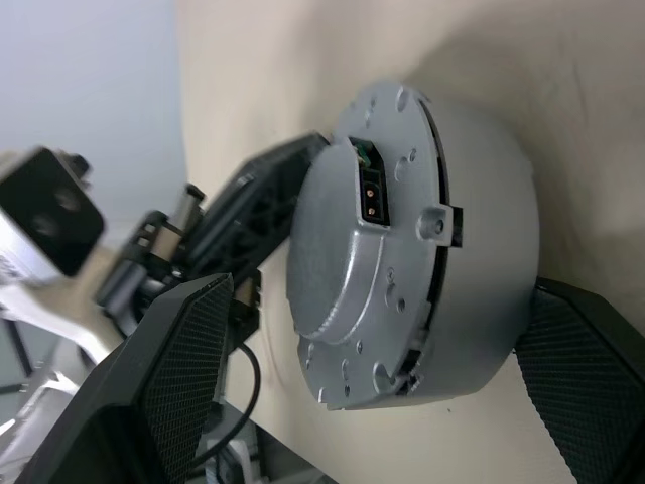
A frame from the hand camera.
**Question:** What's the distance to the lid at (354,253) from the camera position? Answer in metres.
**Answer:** 0.086

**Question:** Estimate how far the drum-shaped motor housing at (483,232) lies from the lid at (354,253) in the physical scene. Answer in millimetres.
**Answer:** 26

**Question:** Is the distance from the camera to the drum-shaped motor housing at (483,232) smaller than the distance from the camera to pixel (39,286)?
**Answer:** yep

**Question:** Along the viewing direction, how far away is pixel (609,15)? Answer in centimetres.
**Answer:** 7.9

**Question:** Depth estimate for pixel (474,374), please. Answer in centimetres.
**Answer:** 8.5

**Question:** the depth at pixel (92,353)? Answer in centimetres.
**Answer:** 13.2

